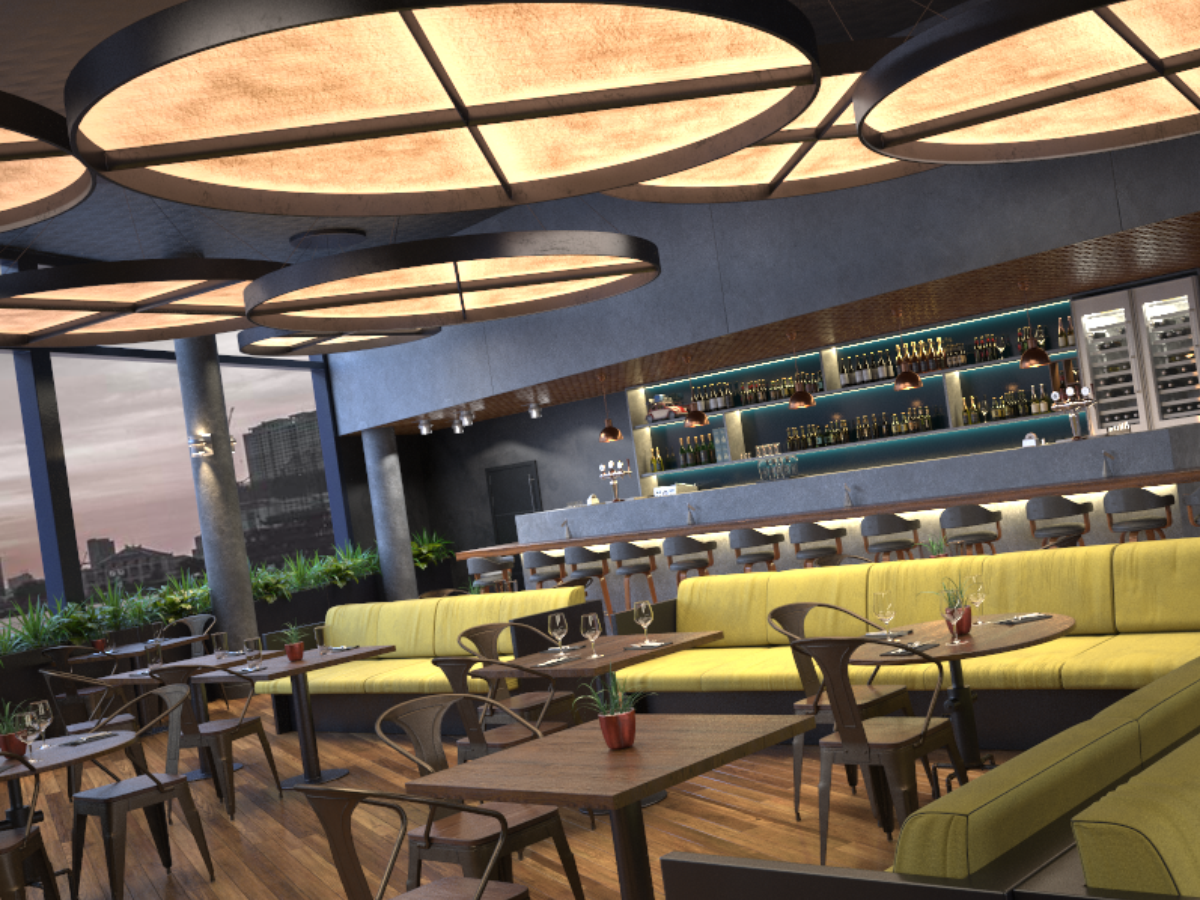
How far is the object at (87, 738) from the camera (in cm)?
606.1
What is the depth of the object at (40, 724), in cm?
605.0
